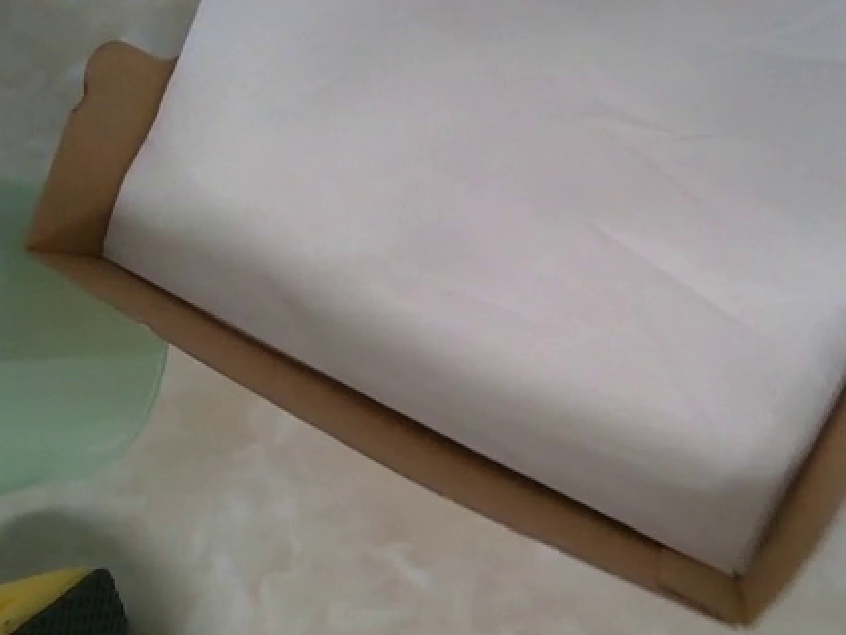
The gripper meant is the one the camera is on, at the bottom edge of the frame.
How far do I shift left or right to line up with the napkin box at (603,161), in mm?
26 to the right
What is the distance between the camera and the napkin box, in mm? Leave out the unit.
202
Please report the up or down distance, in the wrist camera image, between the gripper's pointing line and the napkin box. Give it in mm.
19 up
